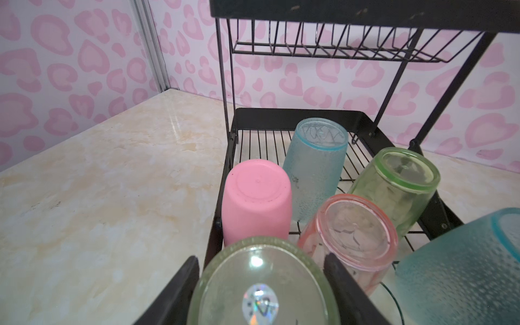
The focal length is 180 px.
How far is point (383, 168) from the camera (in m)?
0.203
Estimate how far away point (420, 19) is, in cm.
12.7
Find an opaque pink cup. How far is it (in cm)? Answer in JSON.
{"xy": [256, 197], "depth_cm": 15.1}
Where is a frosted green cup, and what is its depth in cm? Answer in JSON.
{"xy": [262, 284], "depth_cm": 7.2}
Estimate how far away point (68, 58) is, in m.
0.439
